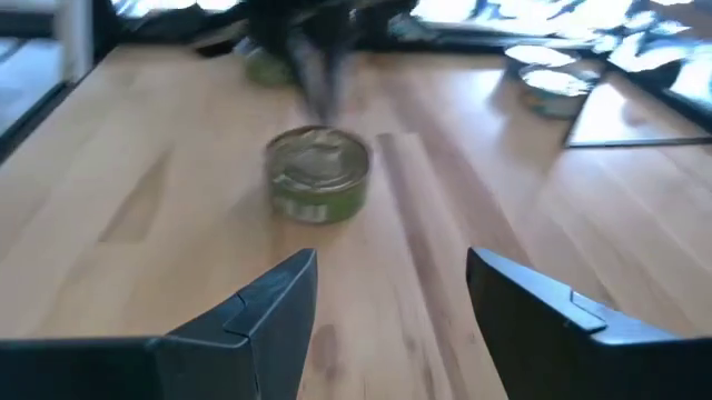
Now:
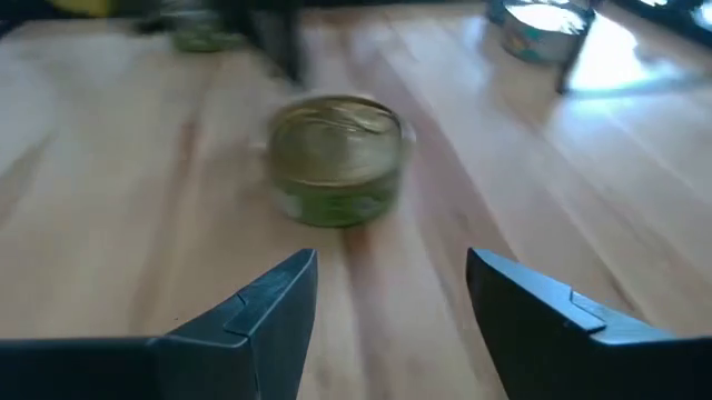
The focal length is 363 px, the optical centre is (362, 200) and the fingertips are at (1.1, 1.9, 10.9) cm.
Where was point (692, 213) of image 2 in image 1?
[667, 249]
